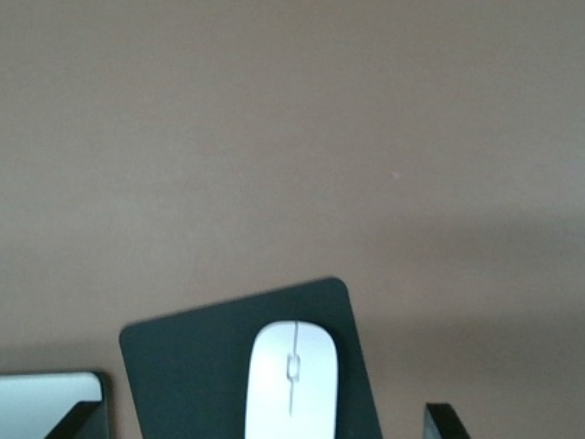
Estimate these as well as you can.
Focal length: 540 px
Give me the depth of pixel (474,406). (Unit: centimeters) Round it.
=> 36 cm
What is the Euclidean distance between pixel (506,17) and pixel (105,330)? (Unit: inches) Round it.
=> 14 in
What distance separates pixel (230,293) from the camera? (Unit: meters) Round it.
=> 0.37 m
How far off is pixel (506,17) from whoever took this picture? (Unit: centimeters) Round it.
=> 36 cm
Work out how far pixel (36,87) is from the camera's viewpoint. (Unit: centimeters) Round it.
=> 38 cm
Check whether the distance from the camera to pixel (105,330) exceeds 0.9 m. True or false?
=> False
